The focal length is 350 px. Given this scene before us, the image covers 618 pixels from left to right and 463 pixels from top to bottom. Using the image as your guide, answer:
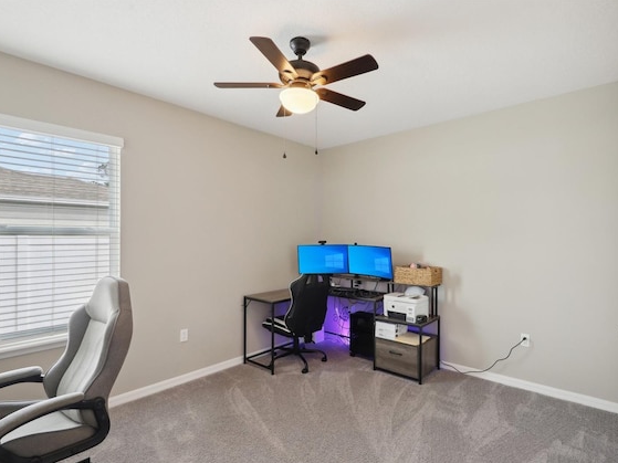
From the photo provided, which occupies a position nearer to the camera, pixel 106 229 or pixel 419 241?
pixel 106 229

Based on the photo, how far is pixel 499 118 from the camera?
10.6 ft

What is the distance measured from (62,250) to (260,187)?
6.51 feet

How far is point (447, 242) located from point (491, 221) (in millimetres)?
479

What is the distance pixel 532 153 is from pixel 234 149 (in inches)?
114

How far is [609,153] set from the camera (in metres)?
2.64

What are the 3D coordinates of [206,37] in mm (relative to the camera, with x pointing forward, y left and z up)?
(2149, 622, 1183)

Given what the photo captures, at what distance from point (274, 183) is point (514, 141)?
2557mm

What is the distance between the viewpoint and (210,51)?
2.31 metres

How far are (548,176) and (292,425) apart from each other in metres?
2.94

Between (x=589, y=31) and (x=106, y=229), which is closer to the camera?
(x=589, y=31)

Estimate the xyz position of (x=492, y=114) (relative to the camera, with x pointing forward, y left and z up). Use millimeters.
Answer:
(3269, -1760, 1121)

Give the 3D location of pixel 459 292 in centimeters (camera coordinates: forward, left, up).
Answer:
(347, -153, -62)

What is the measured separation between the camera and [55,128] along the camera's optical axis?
8.58ft

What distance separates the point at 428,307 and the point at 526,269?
98 centimetres

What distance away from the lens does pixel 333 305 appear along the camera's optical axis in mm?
4579

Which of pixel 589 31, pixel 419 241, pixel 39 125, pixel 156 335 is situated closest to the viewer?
pixel 589 31

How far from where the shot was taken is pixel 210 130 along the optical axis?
11.7ft

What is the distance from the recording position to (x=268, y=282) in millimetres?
4151

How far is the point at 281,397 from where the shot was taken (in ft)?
9.87

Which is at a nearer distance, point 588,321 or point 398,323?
point 588,321

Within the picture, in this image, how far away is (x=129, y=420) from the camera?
2.67 meters

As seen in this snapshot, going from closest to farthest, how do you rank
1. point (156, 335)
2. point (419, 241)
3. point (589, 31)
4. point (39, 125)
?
point (589, 31), point (39, 125), point (156, 335), point (419, 241)
